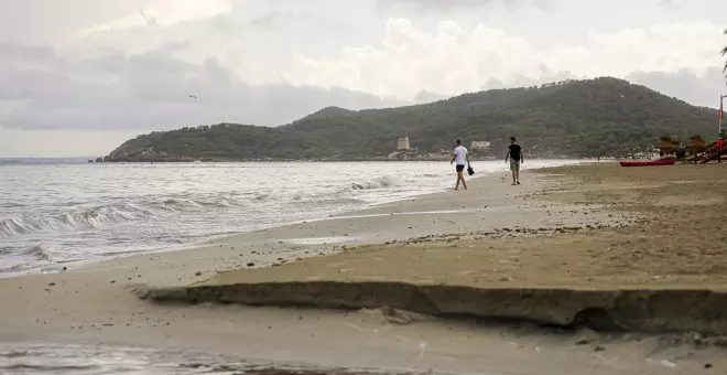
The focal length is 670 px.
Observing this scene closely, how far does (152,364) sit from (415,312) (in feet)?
6.51

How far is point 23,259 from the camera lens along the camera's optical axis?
9844 millimetres

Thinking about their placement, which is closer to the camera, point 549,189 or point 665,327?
point 665,327

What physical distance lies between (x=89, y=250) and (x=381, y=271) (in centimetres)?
680

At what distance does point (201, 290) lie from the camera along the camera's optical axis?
5.96 m

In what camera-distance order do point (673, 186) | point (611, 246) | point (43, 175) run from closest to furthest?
point (611, 246)
point (673, 186)
point (43, 175)

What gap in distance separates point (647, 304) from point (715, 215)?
594 cm

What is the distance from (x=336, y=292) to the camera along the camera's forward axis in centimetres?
559

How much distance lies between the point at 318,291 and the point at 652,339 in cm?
259

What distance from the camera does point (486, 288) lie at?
5062 mm

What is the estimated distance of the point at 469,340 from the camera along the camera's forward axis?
475cm

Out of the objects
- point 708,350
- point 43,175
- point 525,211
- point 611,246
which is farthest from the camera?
point 43,175

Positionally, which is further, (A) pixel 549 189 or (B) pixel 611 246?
(A) pixel 549 189

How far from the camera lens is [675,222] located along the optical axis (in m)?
9.13

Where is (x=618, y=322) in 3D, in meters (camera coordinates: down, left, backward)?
(0.92, -1.75, -4.61)

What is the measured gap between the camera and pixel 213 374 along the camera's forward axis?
4.22 m

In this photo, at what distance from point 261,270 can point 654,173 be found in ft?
83.3

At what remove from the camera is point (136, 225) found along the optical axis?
15695 mm

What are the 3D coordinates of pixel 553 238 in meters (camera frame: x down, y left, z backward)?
(0.60, -2.22, -7.87)

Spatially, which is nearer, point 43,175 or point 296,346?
point 296,346

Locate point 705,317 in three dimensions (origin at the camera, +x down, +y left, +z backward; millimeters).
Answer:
(848, -2240, -4410)

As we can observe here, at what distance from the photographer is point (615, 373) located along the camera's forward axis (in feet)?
13.2

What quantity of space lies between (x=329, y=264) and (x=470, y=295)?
1.96 m
